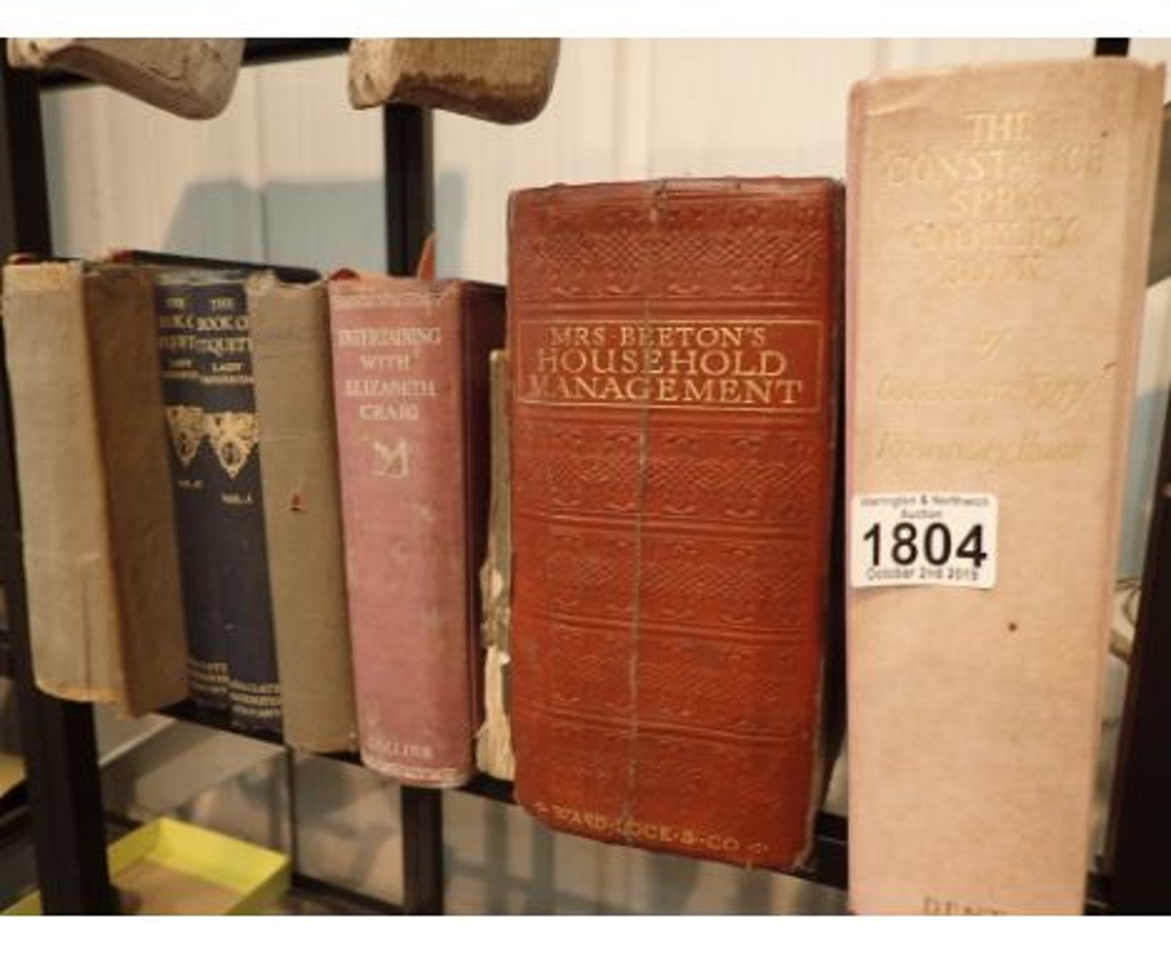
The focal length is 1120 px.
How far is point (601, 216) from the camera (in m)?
0.353
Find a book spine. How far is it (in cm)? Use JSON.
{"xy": [997, 426], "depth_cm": 32.6}
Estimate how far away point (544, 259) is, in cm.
36.4
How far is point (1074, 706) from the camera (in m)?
0.333
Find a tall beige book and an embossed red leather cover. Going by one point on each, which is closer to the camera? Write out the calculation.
Tall beige book: pixel (304, 514), depth: about 43.4 cm
Embossed red leather cover: pixel (671, 509), depth: about 36.2 cm
Compare the depths: 36.2 < 43.4
Answer: embossed red leather cover
